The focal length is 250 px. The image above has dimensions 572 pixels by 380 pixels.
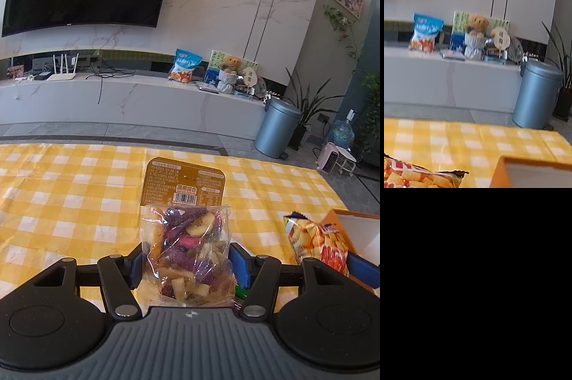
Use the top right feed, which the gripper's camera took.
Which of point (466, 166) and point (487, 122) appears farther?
point (487, 122)

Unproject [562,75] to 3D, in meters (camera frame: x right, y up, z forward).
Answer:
(0.520, 0.128, 1.496)

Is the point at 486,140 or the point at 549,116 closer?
the point at 486,140

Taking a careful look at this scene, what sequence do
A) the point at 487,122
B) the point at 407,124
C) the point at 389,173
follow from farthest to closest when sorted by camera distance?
the point at 487,122
the point at 407,124
the point at 389,173

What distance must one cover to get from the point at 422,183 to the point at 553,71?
145.2 centimetres

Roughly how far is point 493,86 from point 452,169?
1275mm

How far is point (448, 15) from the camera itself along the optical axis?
1.675 metres

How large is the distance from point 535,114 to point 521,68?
1.008 ft

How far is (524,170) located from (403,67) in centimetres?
134.0

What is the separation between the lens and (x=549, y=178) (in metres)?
0.257

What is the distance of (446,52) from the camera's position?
5.471 feet

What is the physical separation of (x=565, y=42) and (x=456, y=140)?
5.646ft

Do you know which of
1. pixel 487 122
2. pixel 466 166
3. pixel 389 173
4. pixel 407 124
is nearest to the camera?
pixel 389 173

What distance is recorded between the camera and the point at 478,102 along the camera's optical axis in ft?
5.457

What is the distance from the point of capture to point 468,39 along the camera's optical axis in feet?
5.440

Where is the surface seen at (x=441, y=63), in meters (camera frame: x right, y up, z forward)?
(-0.215, 0.184, 1.524)

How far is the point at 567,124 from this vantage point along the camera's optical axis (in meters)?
1.818

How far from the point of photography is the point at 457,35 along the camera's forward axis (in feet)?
5.601

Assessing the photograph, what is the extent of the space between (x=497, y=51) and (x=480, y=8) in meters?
0.325

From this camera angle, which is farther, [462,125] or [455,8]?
[455,8]

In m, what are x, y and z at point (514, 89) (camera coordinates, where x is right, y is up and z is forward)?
(0.243, 0.033, 1.684)

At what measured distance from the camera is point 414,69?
1.493 metres

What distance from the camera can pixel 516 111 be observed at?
1648 millimetres
